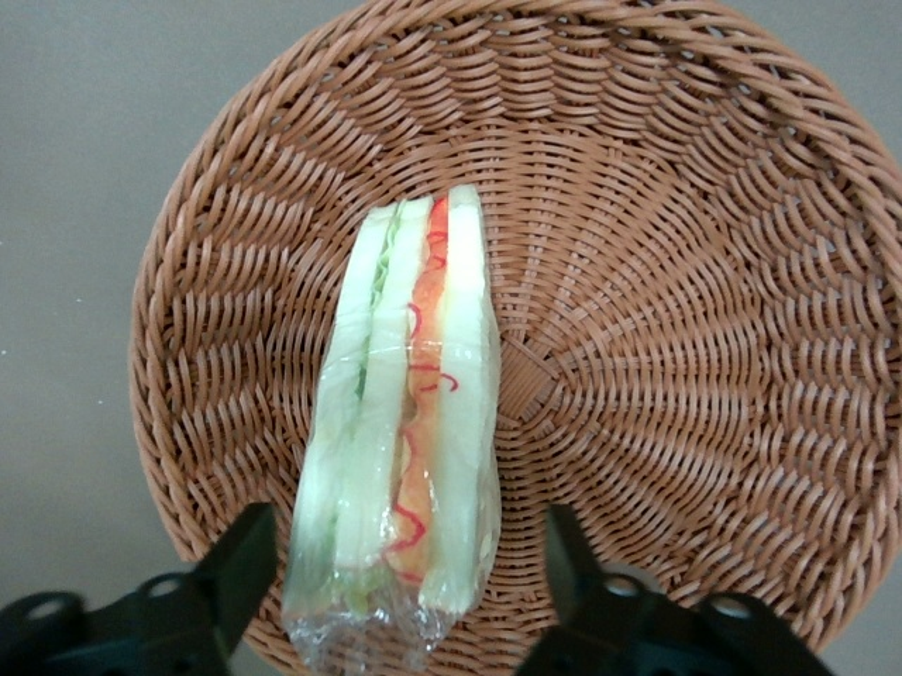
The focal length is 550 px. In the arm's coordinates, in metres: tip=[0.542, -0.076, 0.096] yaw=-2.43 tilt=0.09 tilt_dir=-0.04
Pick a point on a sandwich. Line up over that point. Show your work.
Sandwich: at (400, 473)
Going straight down, the gripper lands at: (414, 520)
Gap right in the picture ≈ -0.001 m
Gap up in the picture ≈ 0.020 m
Picture right, in the arm's axes = (cos(yaw), sin(yaw)) = (cos(-2.43), sin(-2.43)) = (-0.757, -0.653)
Picture up, in the arm's axes = (-sin(yaw), cos(yaw)) = (0.653, -0.757)
Move = gap right × picture right + gap up × picture up = -0.001 × (-0.757, -0.653) + 0.020 × (0.653, -0.757) = (0.014, -0.014) m
Goal = tip + move = (0.542, -0.076) + (0.014, -0.014) = (0.556, -0.090) m
Distance to move = √(0.014² + (-0.014)²) = 0.01980 m
Lined up already (within 0.02 m)? 0.01980 < 0.02, so yes
